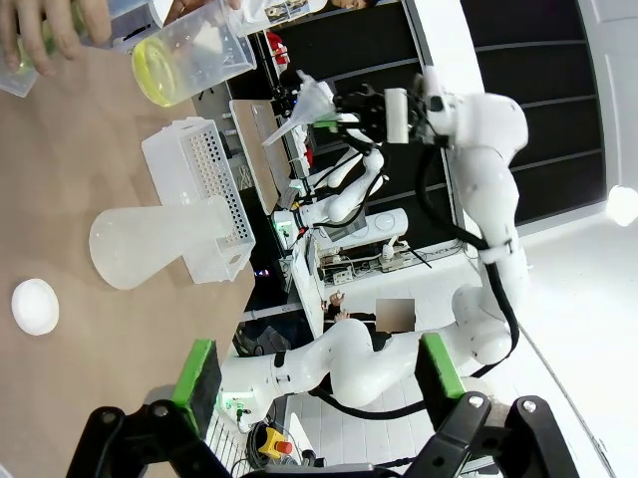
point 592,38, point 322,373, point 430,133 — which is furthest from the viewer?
point 592,38

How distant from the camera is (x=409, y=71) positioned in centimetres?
388.7

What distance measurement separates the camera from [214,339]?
2.069 ft

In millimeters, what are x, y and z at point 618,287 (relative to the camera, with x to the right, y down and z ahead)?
(3356, 453, 2981)

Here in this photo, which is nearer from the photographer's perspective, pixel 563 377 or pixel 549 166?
pixel 563 377

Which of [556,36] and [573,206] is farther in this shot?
[573,206]

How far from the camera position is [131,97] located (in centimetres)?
51.6

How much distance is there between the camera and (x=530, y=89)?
3.827m

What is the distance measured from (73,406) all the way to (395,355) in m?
0.656

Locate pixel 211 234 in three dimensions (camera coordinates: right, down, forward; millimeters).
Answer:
(-111, -13, 372)

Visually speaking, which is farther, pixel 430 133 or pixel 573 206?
pixel 573 206

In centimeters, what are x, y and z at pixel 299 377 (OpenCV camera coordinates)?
(-4.0, 31.2, 81.9)

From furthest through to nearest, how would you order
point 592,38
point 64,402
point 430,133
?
point 592,38, point 430,133, point 64,402

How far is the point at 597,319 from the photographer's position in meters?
2.764

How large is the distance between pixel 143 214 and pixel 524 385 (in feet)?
10.311

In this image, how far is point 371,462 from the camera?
2.427 meters

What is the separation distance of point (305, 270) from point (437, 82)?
5.849 ft

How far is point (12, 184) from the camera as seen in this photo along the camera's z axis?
0.256m

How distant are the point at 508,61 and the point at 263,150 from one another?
3.685 m

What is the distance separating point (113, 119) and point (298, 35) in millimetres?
3993

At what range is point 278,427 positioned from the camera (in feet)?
3.371

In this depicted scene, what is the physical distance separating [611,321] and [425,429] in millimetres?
2162

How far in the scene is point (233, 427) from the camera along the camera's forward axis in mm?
834
